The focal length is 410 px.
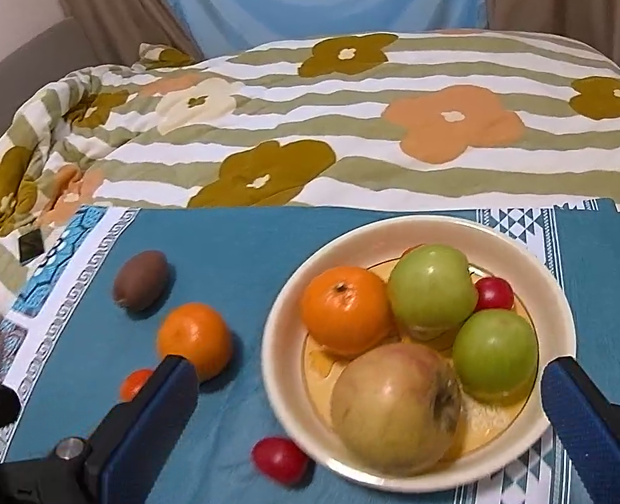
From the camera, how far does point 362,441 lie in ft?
0.59

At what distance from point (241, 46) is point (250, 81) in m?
0.57

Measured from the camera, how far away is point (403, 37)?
1.03m

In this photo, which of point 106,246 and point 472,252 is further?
point 106,246

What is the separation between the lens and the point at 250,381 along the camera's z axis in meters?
0.29

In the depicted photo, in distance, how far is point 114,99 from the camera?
4.009 feet

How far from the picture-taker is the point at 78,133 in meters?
1.08

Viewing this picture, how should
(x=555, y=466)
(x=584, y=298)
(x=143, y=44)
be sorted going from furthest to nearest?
(x=143, y=44), (x=584, y=298), (x=555, y=466)

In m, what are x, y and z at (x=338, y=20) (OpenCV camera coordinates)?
(0.083, -0.873, 1.373)

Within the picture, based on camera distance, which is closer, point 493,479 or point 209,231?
point 493,479

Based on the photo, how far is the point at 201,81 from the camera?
3.804 ft

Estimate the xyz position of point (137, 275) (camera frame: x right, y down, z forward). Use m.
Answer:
(-0.157, 0.021, 0.347)

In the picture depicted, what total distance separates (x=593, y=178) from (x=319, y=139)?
0.52m

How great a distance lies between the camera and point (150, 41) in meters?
1.57

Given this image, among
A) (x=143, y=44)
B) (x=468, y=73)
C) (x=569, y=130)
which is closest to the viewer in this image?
(x=569, y=130)

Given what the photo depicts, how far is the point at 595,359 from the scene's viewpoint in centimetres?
21.7

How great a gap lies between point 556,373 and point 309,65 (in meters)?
1.15

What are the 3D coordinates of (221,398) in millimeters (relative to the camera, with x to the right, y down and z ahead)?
(-67, 106, 282)

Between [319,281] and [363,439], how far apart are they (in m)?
0.11

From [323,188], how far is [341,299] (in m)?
0.47

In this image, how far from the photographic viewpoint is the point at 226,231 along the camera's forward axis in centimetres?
40.8

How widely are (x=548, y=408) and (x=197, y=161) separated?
0.90m

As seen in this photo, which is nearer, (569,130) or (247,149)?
(569,130)
